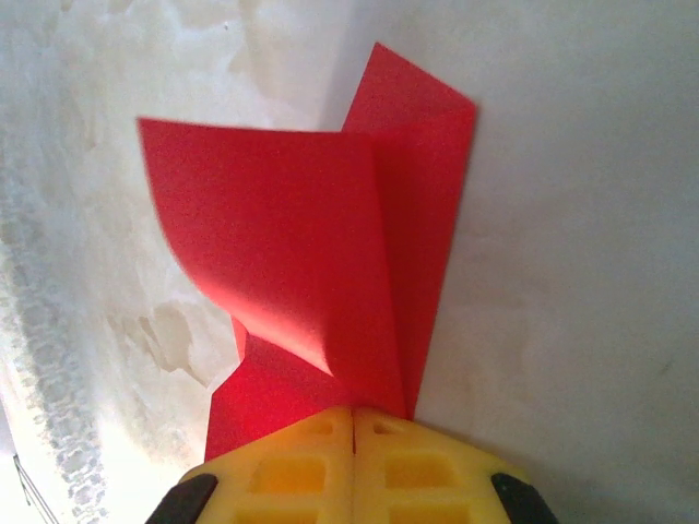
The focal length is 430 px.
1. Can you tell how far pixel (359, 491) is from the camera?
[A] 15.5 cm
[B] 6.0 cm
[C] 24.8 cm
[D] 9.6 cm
B
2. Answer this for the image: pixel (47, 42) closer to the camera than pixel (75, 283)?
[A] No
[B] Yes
B
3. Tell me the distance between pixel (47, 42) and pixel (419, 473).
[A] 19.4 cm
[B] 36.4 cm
A
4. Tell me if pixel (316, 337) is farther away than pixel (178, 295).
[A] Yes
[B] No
B
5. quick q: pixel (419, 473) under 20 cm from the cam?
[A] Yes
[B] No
A
